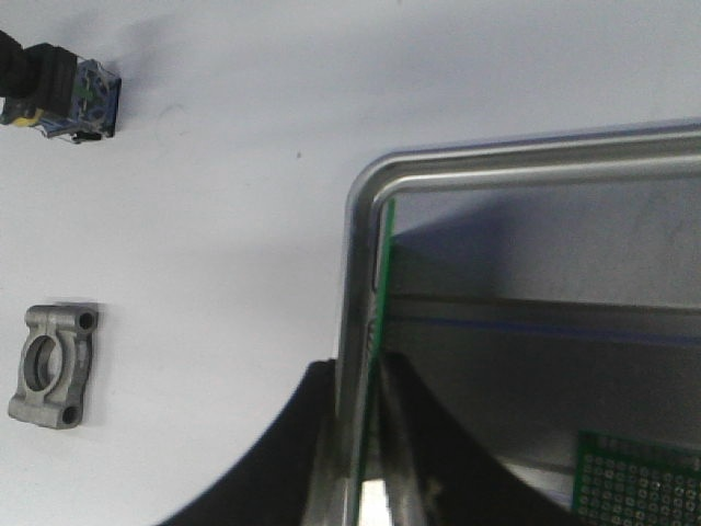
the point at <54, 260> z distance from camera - 0.266 m
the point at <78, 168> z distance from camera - 0.270 m
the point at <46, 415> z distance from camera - 0.232 m
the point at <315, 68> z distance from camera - 0.211 m
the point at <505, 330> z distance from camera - 0.159 m
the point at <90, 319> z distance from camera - 0.241 m
